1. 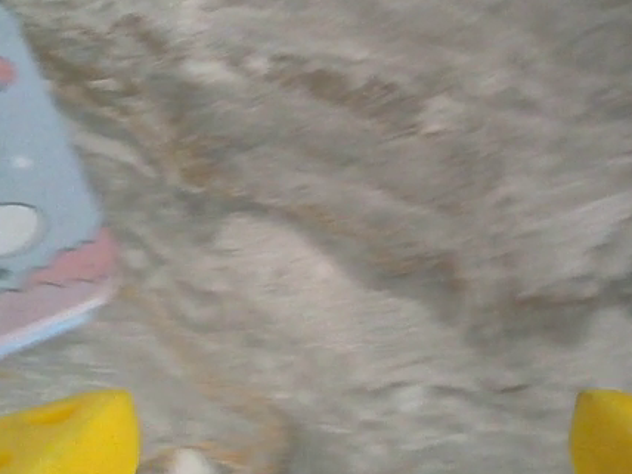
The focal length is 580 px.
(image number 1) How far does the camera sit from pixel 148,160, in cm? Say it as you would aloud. thirty-one centimetres
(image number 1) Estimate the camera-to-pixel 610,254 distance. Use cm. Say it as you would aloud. forty-seven centimetres
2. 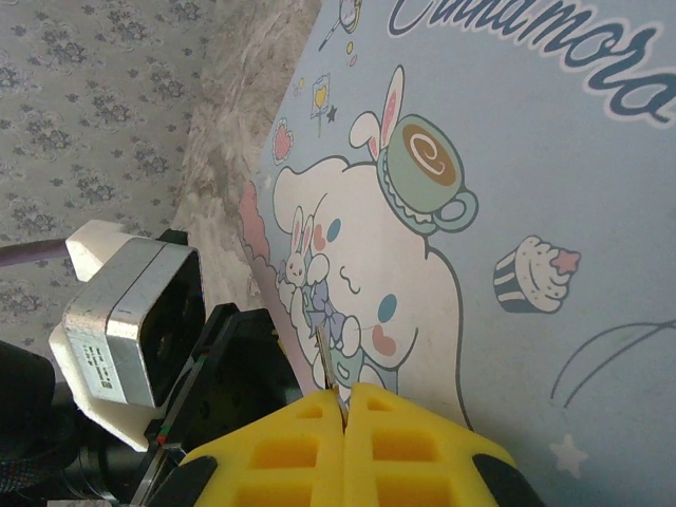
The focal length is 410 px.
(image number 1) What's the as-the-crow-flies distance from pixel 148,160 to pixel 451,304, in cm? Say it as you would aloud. twenty-one centimetres
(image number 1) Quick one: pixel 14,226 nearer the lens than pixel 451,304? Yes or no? yes
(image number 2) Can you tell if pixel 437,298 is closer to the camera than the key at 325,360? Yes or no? yes
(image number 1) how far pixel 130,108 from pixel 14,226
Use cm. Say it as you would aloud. thirteen centimetres
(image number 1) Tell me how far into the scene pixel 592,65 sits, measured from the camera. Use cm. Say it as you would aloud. fifty-three centimetres
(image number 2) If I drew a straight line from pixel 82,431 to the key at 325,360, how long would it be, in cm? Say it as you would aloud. eleven centimetres
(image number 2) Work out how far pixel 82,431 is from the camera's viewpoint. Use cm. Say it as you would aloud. sixteen centimetres
